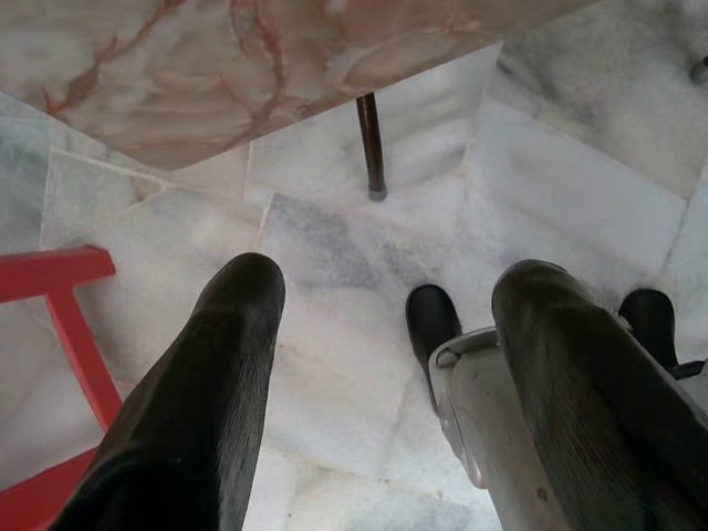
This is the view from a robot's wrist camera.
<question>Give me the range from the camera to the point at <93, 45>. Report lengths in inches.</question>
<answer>9.5in</answer>
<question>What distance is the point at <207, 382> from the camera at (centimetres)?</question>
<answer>6.1cm</answer>
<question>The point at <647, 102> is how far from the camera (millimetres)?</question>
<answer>620mm</answer>
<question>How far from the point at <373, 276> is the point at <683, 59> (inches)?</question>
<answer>20.8in</answer>
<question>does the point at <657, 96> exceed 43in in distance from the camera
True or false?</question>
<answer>false</answer>
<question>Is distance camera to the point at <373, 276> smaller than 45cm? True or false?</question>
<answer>false</answer>
